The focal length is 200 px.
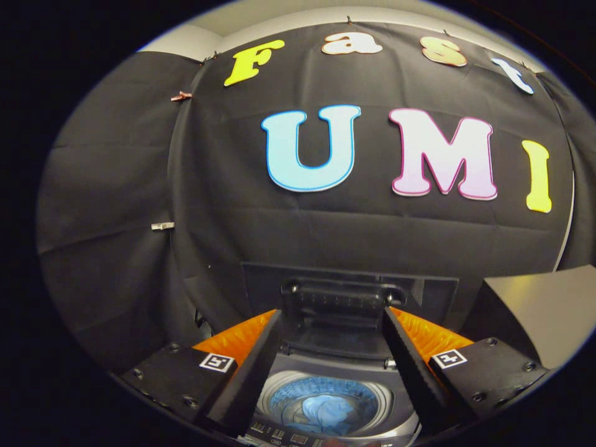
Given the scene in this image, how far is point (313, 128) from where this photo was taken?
597mm

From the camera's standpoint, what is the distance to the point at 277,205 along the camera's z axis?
0.695 m

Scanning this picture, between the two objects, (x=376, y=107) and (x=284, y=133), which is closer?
(x=376, y=107)

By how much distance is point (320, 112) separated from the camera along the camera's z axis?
57.9 cm

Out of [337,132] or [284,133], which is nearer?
[337,132]

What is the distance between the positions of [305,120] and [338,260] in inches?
21.76

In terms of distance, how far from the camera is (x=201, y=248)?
883 mm

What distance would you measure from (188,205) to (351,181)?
0.740 m

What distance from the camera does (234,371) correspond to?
6.7 cm

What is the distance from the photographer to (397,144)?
512 millimetres

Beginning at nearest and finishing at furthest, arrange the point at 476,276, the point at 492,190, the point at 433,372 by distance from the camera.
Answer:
the point at 433,372
the point at 492,190
the point at 476,276

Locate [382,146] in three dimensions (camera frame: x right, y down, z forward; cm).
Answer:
(24.0, -27.0, 53.1)

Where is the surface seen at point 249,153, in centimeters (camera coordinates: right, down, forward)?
(-18.7, -29.2, 69.7)

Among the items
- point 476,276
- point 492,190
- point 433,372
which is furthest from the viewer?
point 476,276

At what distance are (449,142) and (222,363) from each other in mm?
710

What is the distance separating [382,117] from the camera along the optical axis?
510mm

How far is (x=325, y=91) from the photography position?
21.96 inches

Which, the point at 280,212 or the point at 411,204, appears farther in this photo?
the point at 280,212

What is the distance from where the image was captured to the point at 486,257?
1.454 ft

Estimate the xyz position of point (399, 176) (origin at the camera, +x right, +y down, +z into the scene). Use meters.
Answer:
(0.292, -0.163, 0.530)

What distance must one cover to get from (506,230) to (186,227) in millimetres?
1297

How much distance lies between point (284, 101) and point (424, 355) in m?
0.812

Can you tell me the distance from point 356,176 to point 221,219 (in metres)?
0.551
